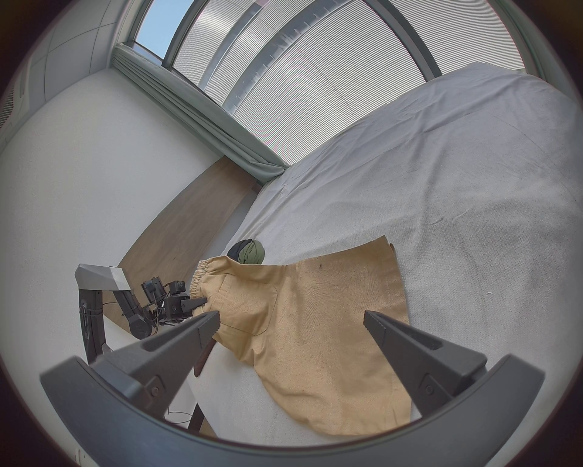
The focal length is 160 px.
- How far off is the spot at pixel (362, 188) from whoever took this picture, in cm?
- 36.0 cm.
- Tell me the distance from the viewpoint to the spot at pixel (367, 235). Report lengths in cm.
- 26.4 cm.
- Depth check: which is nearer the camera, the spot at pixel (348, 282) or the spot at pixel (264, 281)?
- The spot at pixel (348, 282).
